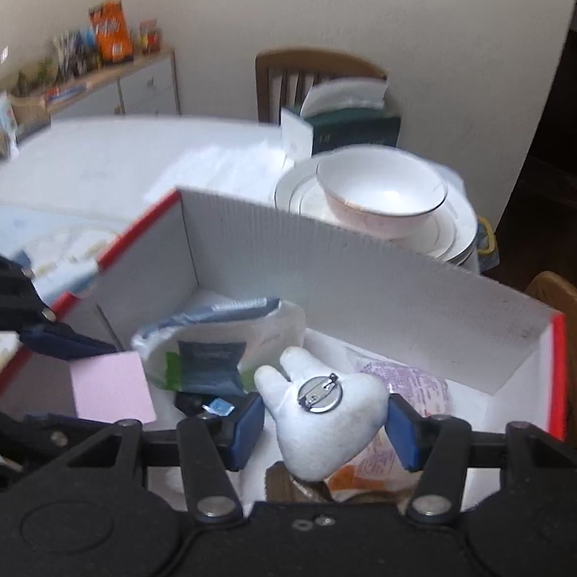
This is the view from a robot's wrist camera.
Does the white plush badge at (315, 442) fit in 10 cm of space side to side? Reply YES or NO.
YES
The white plush badge at (315, 442) is how far from the camera in centimetres?
12.8
